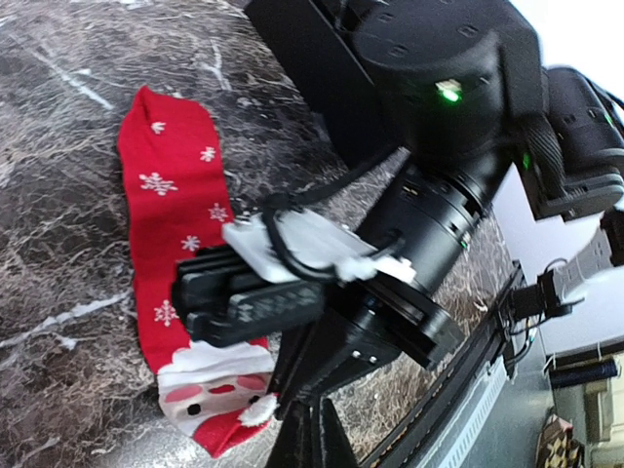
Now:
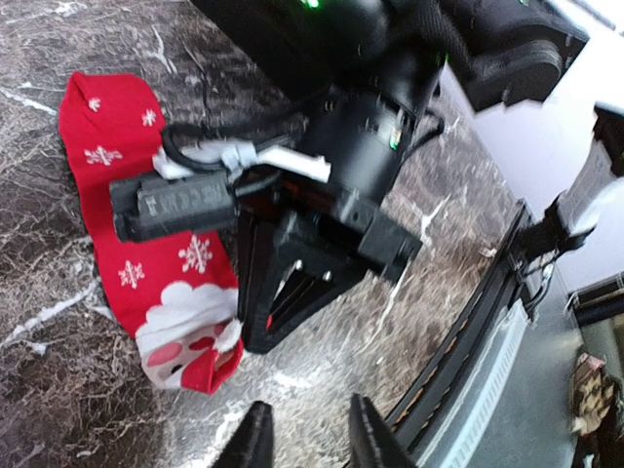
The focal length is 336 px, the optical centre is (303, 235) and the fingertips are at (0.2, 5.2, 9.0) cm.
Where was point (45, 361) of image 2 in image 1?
[73, 356]
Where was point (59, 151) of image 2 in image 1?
[111, 148]
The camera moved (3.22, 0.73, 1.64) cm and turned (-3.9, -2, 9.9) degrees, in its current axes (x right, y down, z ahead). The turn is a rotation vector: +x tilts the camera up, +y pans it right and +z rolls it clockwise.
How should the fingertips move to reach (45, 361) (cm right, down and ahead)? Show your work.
Match in image 1: (73, 356)
Lens distortion: too large to triangulate
Estimated depth ≈ 13.3 cm
Right of the camera ≈ -13.8 cm
Down from the camera ≈ 6.7 cm
From the fingertips = (right, down, depth) - fingertips = (-13.8, 6.7, 13.3) - (0.2, 5.2, 9.0) = (-14.0, 1.5, 4.3) cm
Would the fingertips close on that exact spot? no
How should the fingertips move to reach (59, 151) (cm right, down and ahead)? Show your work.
Match in image 1: (111, 148)
Lens distortion: too large to triangulate
Estimated depth ≈ 17.7 cm
Right of the camera ≈ -16.2 cm
Down from the camera ≈ -5.6 cm
From the fingertips = (right, down, depth) - fingertips = (-16.2, -5.6, 17.7) - (0.2, 5.2, 9.0) = (-16.4, -10.8, 8.7) cm
Would the fingertips close on that exact spot? no
